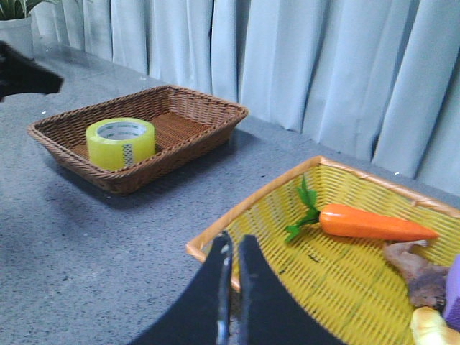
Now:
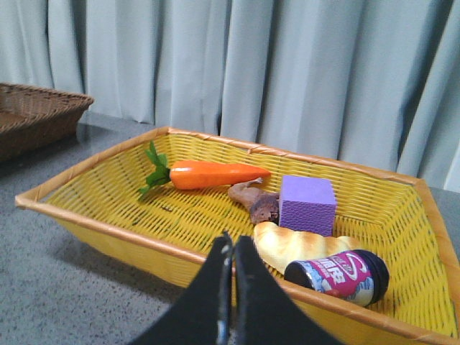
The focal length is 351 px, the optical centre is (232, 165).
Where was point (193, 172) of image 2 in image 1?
[346, 221]
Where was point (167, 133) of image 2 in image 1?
[319, 164]
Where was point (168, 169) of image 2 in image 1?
[318, 212]
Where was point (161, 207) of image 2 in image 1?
[307, 254]
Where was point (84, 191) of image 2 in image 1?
[240, 233]
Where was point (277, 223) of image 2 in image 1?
[441, 312]
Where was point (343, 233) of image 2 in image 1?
out of view
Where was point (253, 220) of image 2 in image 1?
[412, 300]
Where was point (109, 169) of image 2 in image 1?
[262, 209]
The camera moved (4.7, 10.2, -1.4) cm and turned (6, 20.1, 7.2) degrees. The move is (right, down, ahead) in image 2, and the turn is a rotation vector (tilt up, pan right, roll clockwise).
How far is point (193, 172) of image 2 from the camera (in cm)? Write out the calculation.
Match in image 1: (346, 221)
Lens distortion: small
Without the rotation = (346, 221) rotated by (-6, -20.1, -7.2) degrees = (228, 249)
Parallax in y = 249 − 172 = 77 px
Pixels from centre = 249 − 165 = 84 px
Depth = (focal length × move down − pixels from centre × move ahead) ÷ parallax = (351 × 10.2 − 84 × (-1.4)) ÷ 77 = (3580.2 − (-117.6)) ÷ 77 = 3697.8 ÷ 77 = 48.0 cm
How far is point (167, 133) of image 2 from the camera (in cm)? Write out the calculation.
Match in image 1: (319, 164)
Lens distortion: small
Without the rotation = (319, 164) rotated by (-6, -20.1, -7.2) degrees = (196, 198)
Parallax in y = 198 − 133 = 65 px
Pixels from centre = 198 − 165 = 33 px
Depth = (focal length × move down − pixels from centre × move ahead) ÷ parallax = (351 × 10.2 − 33 × (-1.4)) ÷ 65 = (3580.2 − (-46.2)) ÷ 65 = 3626.4 ÷ 65 = 55.8 cm
